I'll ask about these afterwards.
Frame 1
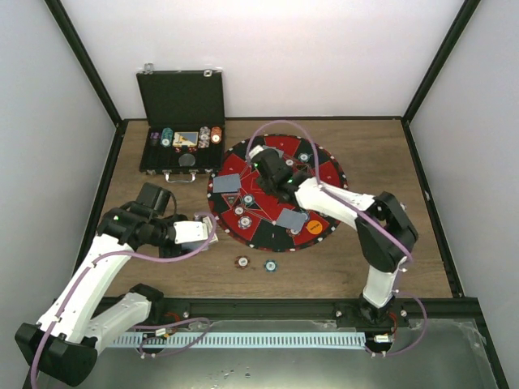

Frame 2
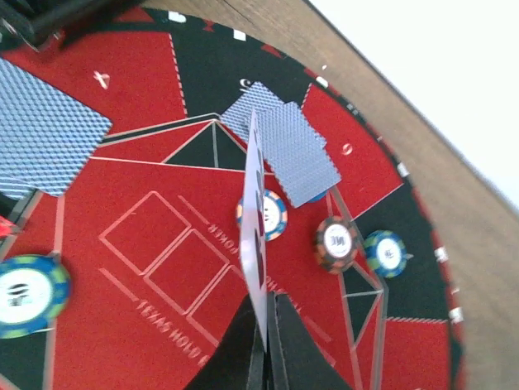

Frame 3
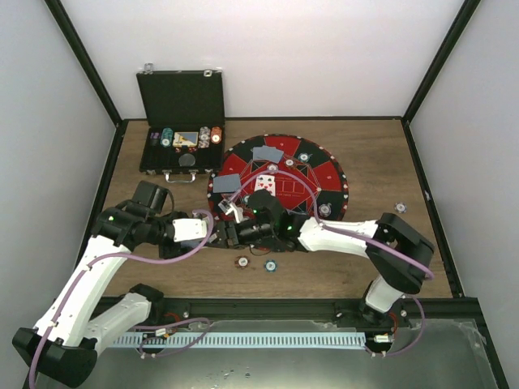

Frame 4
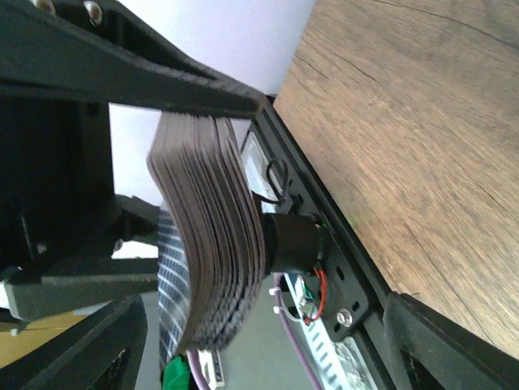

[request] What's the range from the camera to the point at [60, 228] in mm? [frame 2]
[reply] Approx. 189 mm
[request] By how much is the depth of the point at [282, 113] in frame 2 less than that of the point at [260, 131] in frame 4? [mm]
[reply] 262 mm
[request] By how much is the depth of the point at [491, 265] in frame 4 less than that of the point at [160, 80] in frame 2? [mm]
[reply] 49 mm
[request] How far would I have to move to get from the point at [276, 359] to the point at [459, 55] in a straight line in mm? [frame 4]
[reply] Approx. 387 mm
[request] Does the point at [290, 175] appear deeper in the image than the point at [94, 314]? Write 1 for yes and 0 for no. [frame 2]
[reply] 1
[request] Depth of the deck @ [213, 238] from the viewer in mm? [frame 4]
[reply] Approx. 67 mm
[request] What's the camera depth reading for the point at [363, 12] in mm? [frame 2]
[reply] Approx. 350 mm
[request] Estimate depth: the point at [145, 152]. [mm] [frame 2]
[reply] Approx. 226 mm
